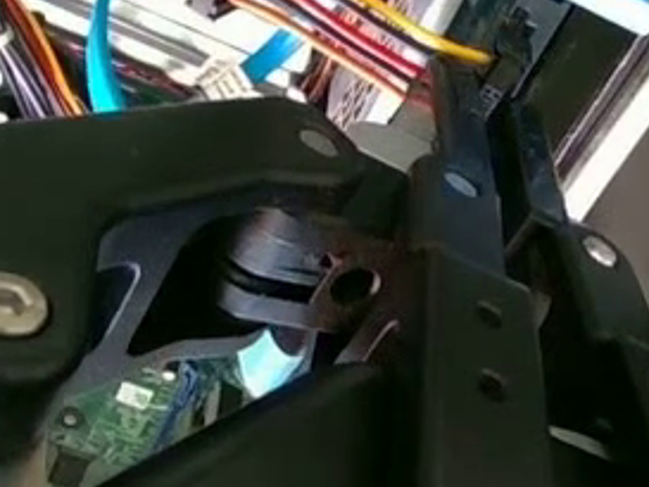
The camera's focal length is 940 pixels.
1. How far off is the point at x=267, y=264 from whoever took this picture, in cm? Return JSON.
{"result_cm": 11.1}
2. Need to know how much deeper the point at x=253, y=1 is than the point at x=490, y=317. (in cm) Return JSON.
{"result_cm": 6.3}
3. Work out how far the point at x=574, y=336 is from the camera's viewpoint. (in cm) Return JSON.
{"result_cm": 10.8}
4. What is the distance between the camera and the point at x=576, y=89, in cm? Return JSON.
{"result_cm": 16.0}
